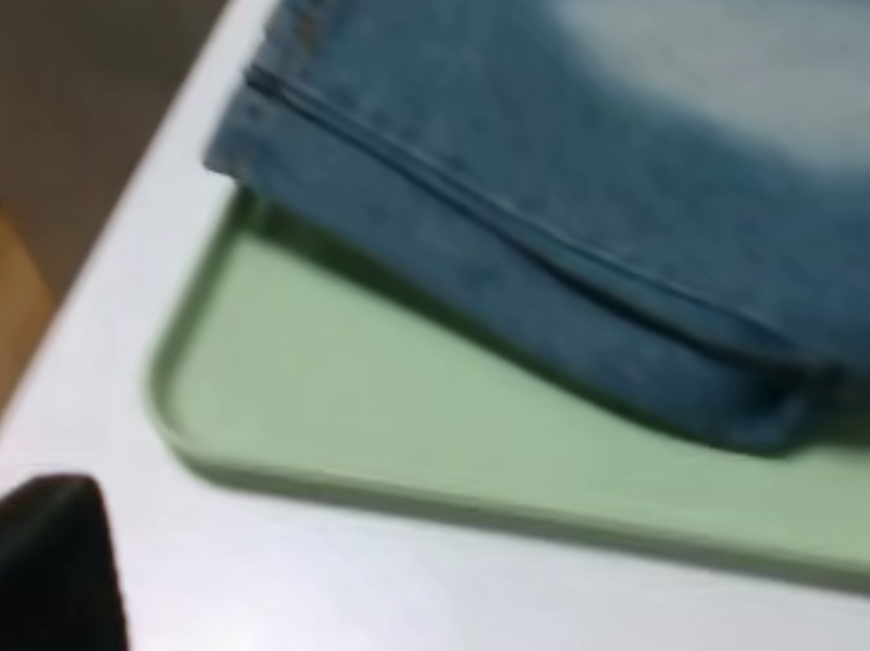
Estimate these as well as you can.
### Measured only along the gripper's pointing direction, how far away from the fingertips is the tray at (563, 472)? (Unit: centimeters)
26.1 cm ahead.

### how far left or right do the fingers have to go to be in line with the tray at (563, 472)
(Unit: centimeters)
Just about 2.5 cm to the left.

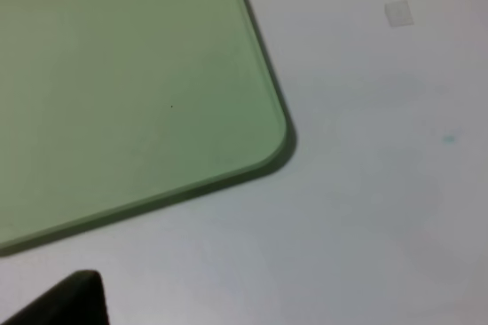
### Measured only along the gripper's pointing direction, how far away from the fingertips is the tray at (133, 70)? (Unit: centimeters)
27.3 cm ahead.

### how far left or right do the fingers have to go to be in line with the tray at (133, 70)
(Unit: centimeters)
Just about 10.9 cm to the left.

